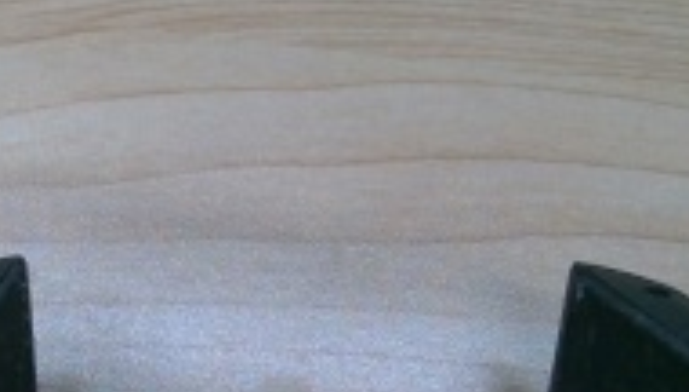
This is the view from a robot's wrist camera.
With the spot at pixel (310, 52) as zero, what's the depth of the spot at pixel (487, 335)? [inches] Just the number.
-1.0

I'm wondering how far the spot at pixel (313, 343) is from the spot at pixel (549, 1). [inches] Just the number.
3.2

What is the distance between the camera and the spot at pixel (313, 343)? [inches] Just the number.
4.4

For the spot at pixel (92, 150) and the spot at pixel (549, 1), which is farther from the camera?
spot at pixel (549, 1)

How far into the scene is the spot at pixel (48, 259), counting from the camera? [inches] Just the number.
4.4

